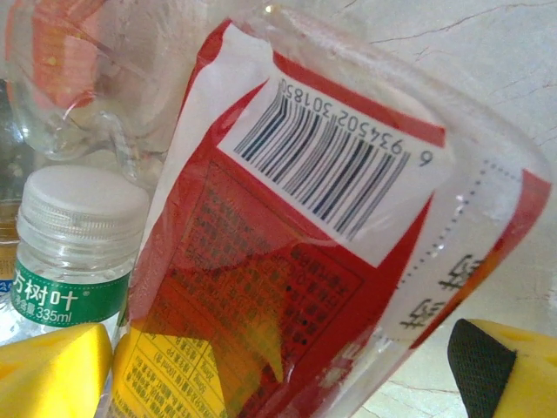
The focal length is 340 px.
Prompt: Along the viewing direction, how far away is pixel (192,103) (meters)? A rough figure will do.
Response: Approx. 0.07 meters

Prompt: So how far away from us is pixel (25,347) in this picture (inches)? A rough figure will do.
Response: Approx. 3 inches

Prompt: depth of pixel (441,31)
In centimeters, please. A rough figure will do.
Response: Approx. 10 centimeters

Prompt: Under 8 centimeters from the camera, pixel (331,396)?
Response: Yes

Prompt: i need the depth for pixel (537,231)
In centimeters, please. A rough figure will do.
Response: Approx. 10 centimeters

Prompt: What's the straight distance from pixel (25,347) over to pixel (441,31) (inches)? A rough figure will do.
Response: Approx. 5 inches

